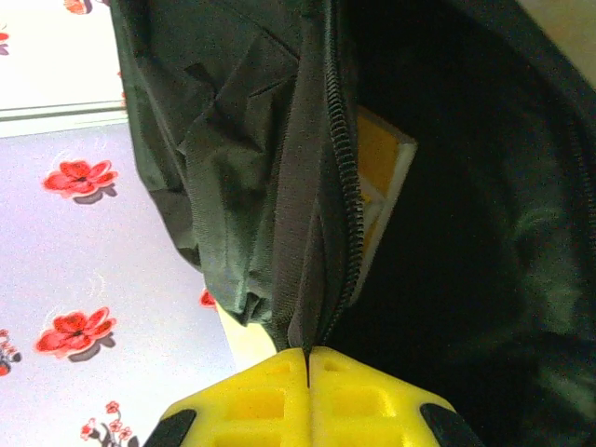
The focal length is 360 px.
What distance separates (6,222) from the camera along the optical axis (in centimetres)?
60.1

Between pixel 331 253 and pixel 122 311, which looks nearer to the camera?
pixel 331 253

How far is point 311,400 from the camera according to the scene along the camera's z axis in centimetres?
6.6

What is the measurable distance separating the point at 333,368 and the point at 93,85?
705mm

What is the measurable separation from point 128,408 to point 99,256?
27.4 cm

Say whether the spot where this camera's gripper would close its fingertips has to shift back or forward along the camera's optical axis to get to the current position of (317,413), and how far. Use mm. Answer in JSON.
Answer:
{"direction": "back", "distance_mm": 31}

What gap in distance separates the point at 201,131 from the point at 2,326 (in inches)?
22.33

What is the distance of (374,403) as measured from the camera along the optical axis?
0.072 m

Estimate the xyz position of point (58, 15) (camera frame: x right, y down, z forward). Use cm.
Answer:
(-30.7, -26.4, 45.4)

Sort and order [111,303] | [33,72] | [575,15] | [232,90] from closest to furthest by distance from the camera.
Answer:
1. [575,15]
2. [232,90]
3. [33,72]
4. [111,303]

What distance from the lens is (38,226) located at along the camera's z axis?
62.1 centimetres

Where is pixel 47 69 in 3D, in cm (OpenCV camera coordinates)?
(-38.4, -23.4, 54.3)

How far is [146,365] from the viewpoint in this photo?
659 millimetres

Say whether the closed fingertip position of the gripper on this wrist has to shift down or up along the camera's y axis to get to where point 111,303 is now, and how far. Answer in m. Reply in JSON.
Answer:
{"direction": "down", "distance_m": 0.107}

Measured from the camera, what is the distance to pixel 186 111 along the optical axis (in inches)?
10.68

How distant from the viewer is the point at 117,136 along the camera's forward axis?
71.0 centimetres

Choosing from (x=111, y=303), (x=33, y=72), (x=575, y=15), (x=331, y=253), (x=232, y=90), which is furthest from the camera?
(x=111, y=303)

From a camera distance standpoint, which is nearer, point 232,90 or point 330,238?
point 330,238

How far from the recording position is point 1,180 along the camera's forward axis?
1.994 feet

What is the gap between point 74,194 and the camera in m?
0.656

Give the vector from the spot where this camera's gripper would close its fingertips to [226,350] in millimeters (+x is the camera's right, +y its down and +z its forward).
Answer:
(-151, 220, 640)

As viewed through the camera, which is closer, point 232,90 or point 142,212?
point 232,90

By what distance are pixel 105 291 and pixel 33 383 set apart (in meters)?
0.173

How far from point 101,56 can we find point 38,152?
8.87 inches

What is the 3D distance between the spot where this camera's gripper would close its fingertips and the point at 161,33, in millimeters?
273

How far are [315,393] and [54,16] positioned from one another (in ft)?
1.897

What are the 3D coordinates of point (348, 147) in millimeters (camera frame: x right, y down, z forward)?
(14, -23, 108)
